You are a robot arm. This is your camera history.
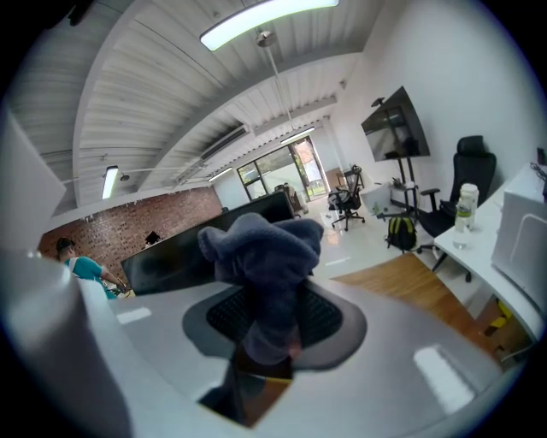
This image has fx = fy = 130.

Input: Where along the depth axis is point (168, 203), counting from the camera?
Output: ~11.0 feet
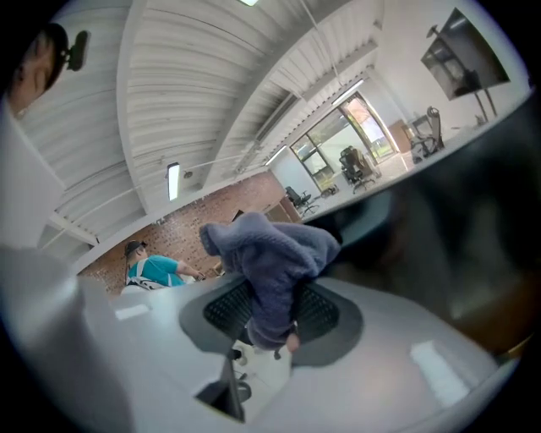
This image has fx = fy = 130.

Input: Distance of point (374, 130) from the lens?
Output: ~10.5 feet
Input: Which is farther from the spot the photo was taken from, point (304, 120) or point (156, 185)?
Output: point (304, 120)
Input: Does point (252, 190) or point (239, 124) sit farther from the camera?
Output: point (252, 190)
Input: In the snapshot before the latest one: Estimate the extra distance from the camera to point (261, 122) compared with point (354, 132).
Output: ~1.3 feet
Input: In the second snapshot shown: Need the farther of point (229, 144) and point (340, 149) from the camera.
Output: point (340, 149)
